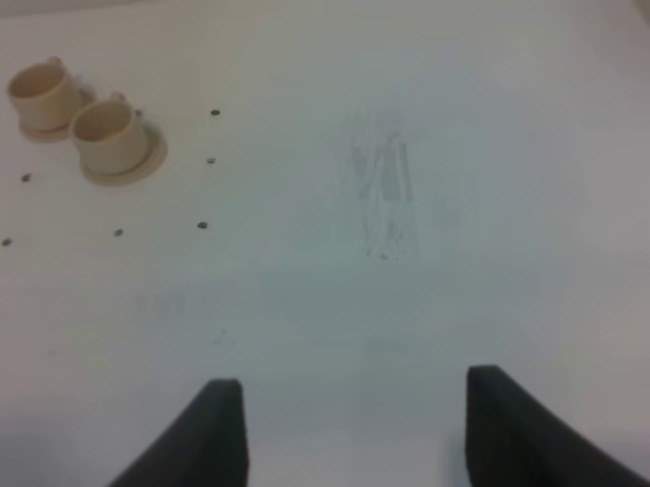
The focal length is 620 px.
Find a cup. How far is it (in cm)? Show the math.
Location: (44, 93)
Edges: (30, 67), (60, 129)
Size in the image = √((60 − 30)² + (129 − 67)²) = 69 px
True size ≈ 6.2 cm
Depth = focal length × true size / size in the image = 620 × 6.2 / 69 = 55.7 cm
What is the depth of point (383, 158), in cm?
52.0
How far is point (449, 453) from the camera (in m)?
0.36
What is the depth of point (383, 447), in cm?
36.7
